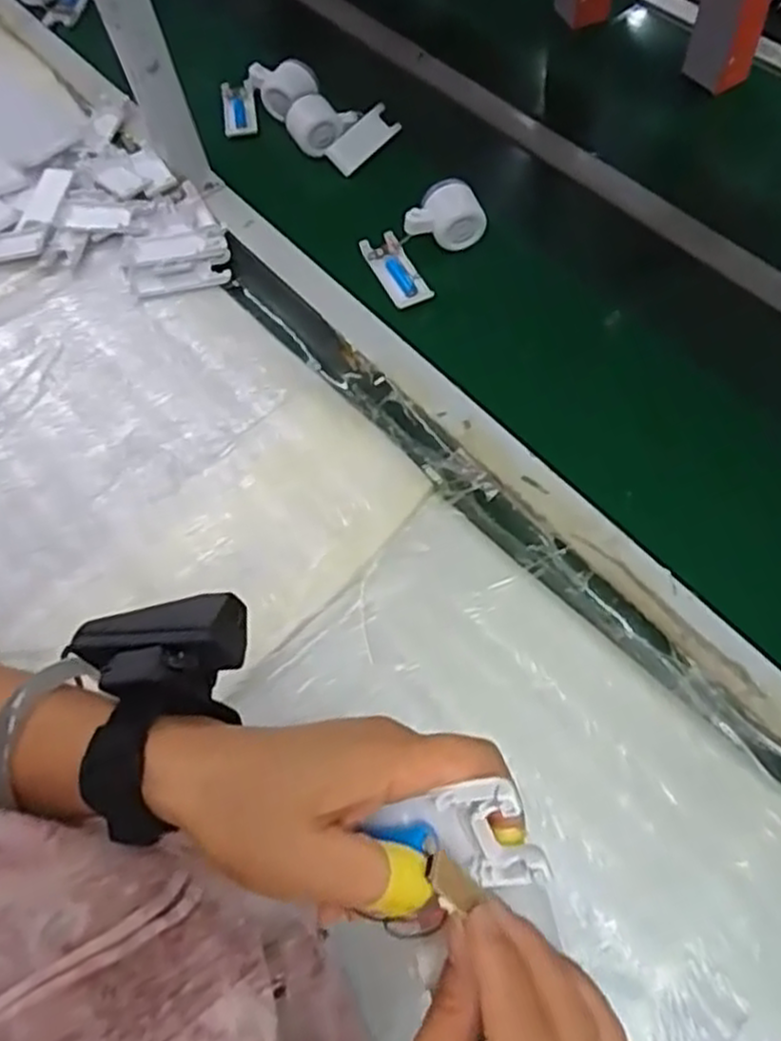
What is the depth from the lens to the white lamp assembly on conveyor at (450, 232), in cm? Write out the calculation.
Edges: (379, 283), (480, 203)
True size across the view: about 13.5 cm
Size in the image = sqrt((480 - 379)^2 + (283 - 203)^2) = 129 px
Focal length: about 730 px
Distance = focal length * true size / size in the image = 730 * 13.5 / 129 = 76.4 cm
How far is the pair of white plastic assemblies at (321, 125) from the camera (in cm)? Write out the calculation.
Edges: (223, 84), (390, 141)
True size across the view: about 21.4 cm
Size in the image = sqrt((390 - 223)^2 + (141 - 84)^2) = 176 px
Distance = focal length * true size / size in the image = 730 * 21.4 / 176 = 88.8 cm
